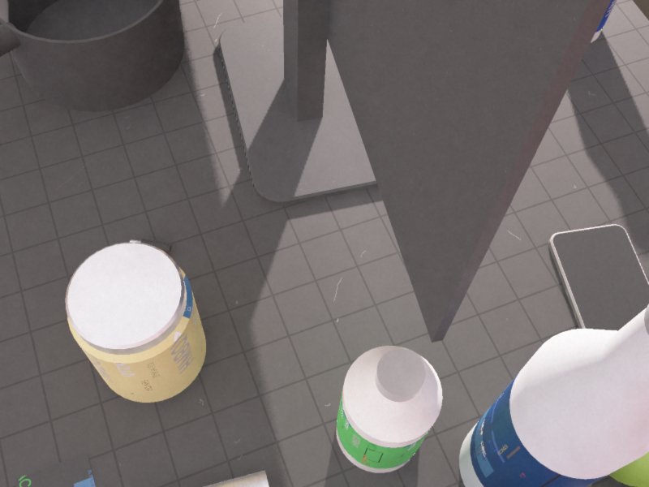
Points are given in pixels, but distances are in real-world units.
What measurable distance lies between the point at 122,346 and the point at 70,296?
0.051 meters

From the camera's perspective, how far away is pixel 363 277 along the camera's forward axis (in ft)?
2.090

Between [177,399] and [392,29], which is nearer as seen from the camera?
[392,29]

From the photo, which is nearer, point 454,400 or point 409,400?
point 409,400

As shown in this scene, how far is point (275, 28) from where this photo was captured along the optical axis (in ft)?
2.486

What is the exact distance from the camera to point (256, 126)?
697mm

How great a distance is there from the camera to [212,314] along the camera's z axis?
2.020ft

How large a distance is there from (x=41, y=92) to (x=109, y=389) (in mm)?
304

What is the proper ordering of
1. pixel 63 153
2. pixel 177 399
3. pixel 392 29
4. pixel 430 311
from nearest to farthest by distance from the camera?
pixel 392 29, pixel 430 311, pixel 177 399, pixel 63 153

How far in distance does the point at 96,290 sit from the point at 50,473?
15.8 centimetres

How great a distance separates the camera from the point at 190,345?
1.749 feet

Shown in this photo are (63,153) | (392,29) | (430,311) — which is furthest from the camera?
(63,153)

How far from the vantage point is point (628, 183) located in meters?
0.694

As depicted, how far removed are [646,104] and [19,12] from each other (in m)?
0.632

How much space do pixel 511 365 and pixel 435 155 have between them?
0.860 feet

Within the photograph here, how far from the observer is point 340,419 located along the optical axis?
0.527m

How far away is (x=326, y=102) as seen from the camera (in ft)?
2.342

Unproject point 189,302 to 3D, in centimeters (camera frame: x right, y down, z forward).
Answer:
(-9.4, 4.1, 51.3)

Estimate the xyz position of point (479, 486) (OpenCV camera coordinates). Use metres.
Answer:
(0.111, 0.173, 0.526)

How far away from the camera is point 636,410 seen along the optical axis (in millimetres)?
357

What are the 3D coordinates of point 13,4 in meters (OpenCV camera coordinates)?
(-0.302, -0.232, 0.718)

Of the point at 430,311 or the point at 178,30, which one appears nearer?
the point at 430,311

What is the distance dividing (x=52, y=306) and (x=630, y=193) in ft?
1.727
